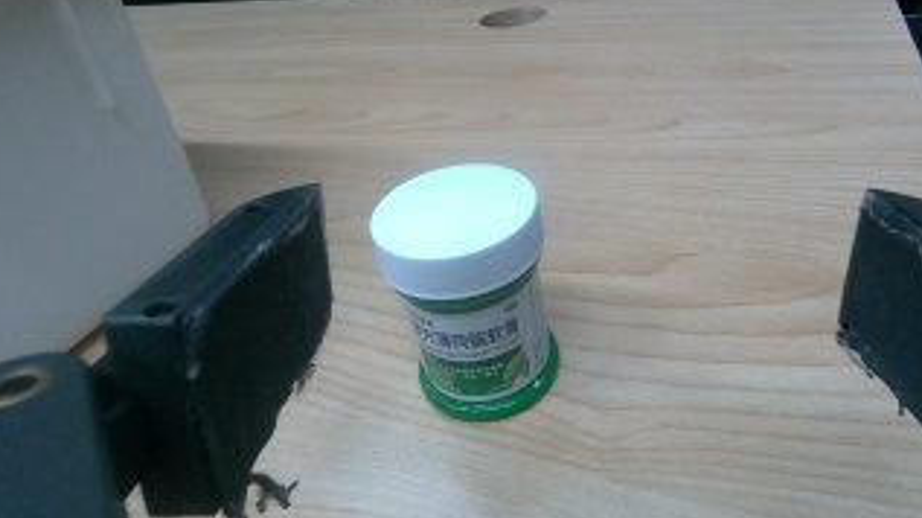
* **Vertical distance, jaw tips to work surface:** 2.7 in
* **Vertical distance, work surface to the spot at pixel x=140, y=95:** 2.6 in
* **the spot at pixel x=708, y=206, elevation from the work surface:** 0.0 in
